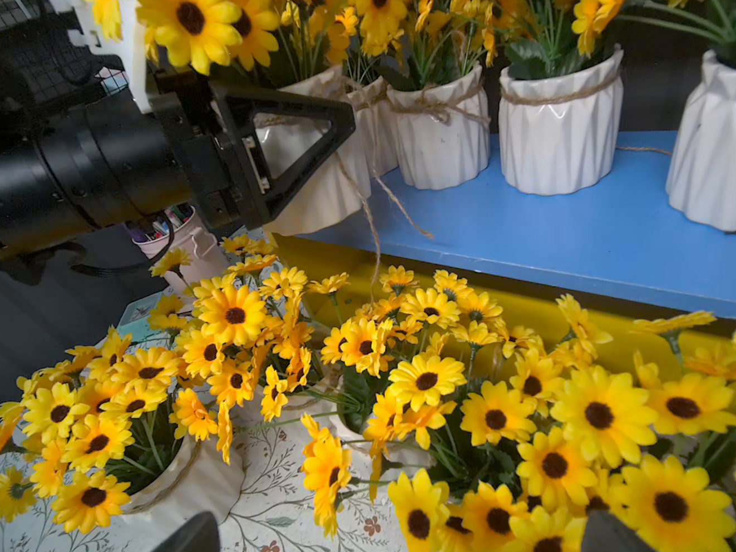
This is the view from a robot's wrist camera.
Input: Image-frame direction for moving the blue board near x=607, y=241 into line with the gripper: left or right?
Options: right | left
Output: left
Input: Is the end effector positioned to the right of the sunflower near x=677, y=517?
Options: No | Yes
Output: No
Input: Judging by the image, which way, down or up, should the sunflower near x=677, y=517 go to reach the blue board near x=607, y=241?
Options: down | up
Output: up
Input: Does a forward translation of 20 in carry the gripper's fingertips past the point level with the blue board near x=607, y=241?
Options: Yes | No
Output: Yes
